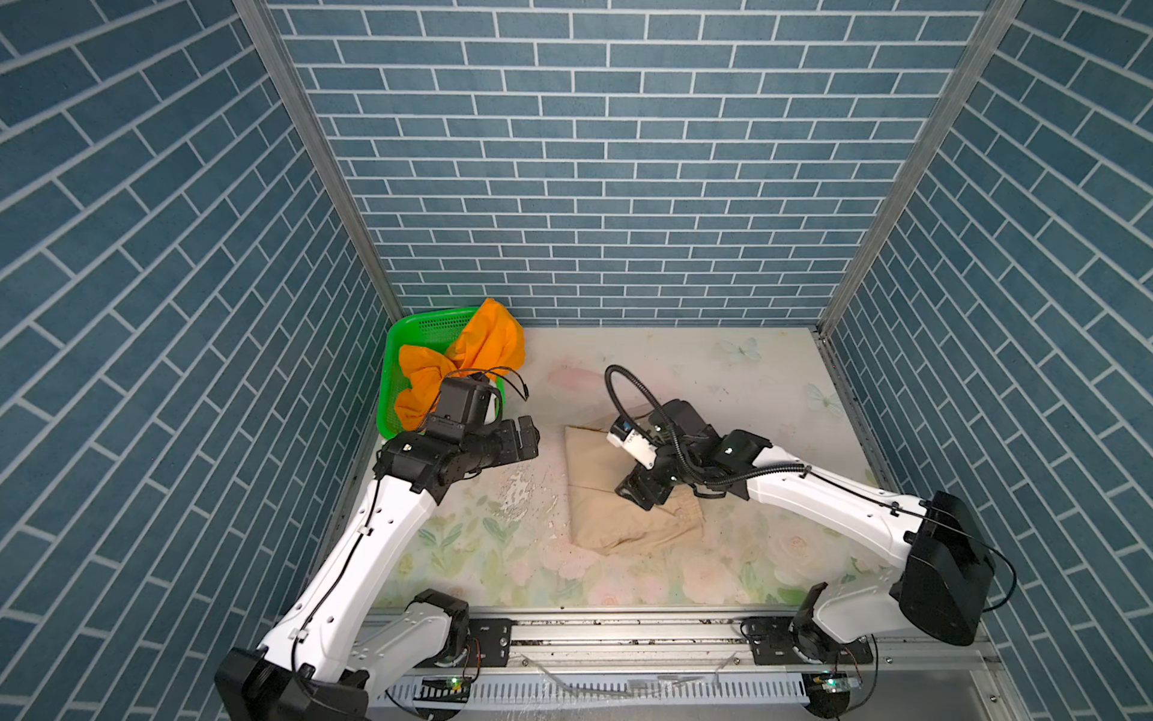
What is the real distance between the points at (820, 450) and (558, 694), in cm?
72.7
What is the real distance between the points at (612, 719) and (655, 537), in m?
0.29
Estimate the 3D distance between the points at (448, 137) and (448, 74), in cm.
11.6
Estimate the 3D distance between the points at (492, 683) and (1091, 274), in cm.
106.0
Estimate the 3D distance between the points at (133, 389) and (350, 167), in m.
0.61
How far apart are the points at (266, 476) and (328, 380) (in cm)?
23.9
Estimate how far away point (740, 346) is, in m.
1.21
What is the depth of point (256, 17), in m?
0.72
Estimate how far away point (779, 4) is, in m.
0.72
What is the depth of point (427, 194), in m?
0.99
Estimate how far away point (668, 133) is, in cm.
87.9
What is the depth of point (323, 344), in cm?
92.0
